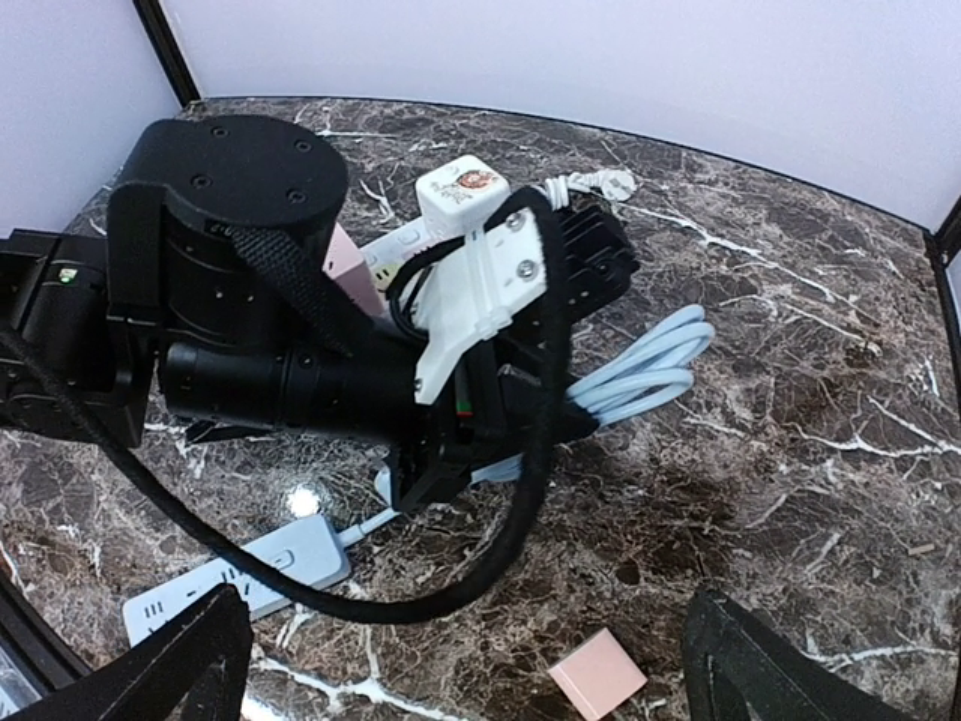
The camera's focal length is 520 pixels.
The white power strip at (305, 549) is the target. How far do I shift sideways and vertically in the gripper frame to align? You'd move 4.2 inches to the left and 6.2 inches down.
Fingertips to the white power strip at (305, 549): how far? Distance is 9.9 inches.
